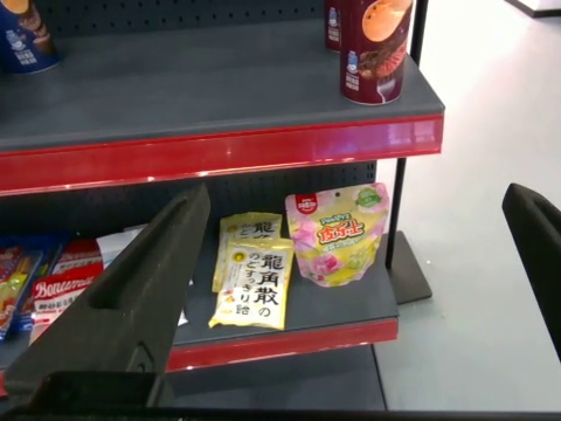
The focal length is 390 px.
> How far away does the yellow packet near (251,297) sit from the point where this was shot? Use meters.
about 0.707 m
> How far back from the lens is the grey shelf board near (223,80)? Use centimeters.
about 44.5 cm
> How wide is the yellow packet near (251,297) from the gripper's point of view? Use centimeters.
about 12.1 cm
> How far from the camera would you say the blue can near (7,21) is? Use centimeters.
about 44.0 cm
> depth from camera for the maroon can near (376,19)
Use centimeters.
about 33.4 cm
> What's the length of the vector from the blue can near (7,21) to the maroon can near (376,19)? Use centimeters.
about 42.6 cm
